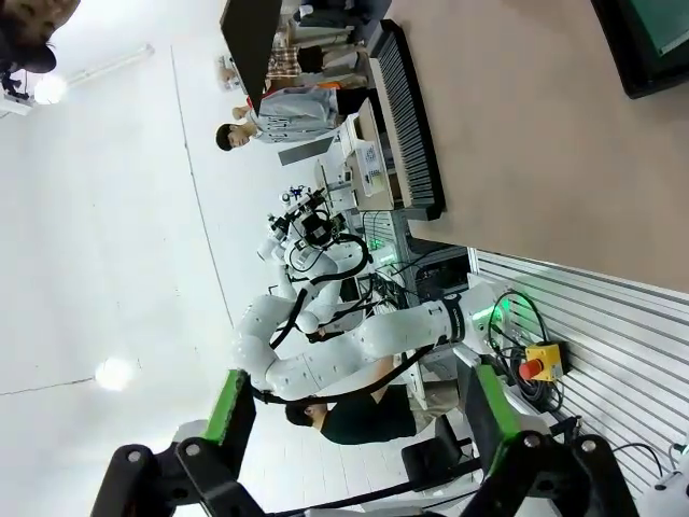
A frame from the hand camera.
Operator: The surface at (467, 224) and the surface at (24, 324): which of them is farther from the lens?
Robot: The surface at (24, 324)
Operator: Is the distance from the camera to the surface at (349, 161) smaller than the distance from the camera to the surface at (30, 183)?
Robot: Yes
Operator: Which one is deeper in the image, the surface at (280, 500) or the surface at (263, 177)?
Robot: The surface at (263, 177)
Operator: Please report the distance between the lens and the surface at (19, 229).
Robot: 4.2 m
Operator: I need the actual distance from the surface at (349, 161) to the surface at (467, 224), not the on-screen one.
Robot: 2.0 m
